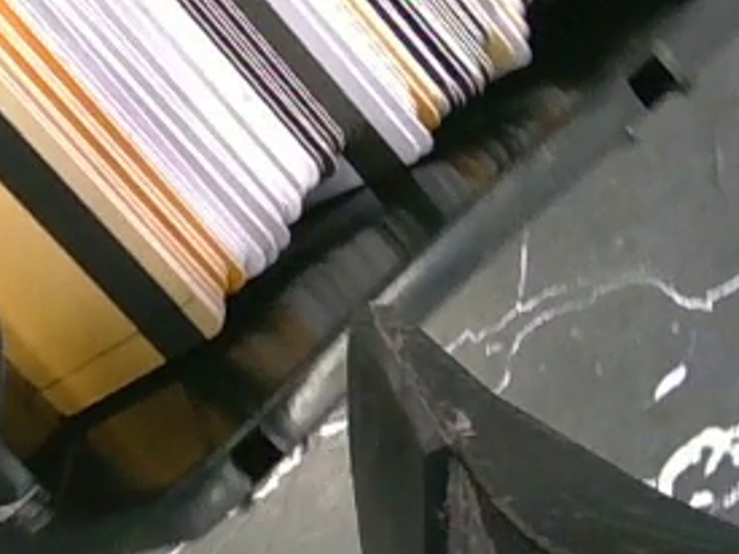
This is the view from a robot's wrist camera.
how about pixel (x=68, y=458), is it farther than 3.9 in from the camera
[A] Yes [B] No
A
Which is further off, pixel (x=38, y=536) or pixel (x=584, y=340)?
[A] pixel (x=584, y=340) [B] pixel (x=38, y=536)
A
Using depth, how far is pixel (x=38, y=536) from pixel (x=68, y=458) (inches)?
0.8 in
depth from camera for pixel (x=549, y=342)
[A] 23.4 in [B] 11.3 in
B
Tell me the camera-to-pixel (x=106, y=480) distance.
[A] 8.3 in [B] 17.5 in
A
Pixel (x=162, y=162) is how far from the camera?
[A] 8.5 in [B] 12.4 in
A
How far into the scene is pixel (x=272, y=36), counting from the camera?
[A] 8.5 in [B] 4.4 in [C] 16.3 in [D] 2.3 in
A
